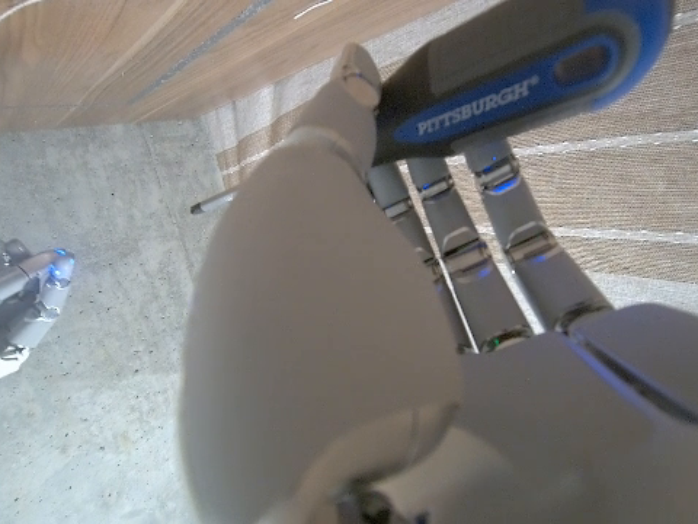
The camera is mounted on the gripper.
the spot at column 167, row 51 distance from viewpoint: 44 centimeters
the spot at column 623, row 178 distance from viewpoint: 40 centimeters
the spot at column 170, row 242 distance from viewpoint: 92 centimeters
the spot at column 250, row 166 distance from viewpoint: 87 centimeters
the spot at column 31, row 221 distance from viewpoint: 72 centimeters
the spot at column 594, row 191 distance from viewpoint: 42 centimeters
